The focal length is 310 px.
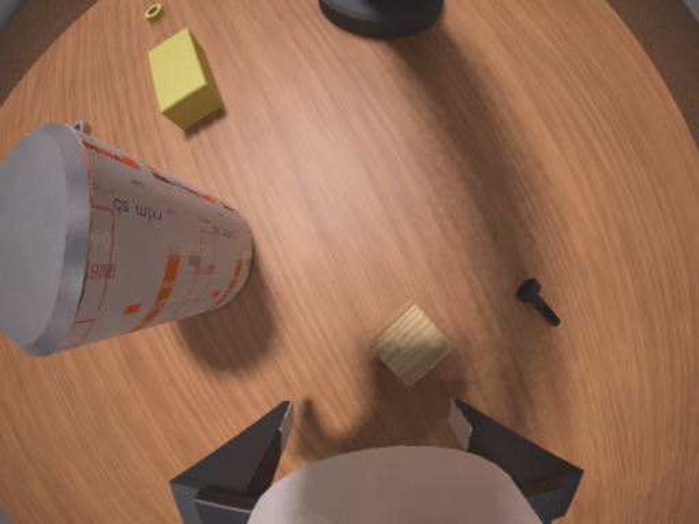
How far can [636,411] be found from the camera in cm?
15.8

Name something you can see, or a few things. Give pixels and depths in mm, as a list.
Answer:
- can [107, 244]: 58 mm
- block [408, 343]: 138 mm
- nut [154, 12]: 168 mm
- bolt [531, 294]: 151 mm

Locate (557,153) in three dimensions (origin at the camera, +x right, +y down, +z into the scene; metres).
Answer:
(0.135, -0.070, 0.165)

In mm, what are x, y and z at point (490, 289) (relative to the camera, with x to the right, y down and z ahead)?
(80, 16, 165)

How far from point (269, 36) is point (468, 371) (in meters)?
0.251

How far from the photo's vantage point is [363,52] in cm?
17.0

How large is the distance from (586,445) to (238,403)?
0.822 ft

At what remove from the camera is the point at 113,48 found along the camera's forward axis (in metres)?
0.178

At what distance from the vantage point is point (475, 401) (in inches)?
6.46

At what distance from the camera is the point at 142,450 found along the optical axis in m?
0.171

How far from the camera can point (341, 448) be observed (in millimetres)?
166

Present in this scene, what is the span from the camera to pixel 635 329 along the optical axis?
16.0 cm

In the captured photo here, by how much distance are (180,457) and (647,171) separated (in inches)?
16.23

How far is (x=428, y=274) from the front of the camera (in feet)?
0.546

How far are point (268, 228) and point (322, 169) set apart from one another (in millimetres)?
44
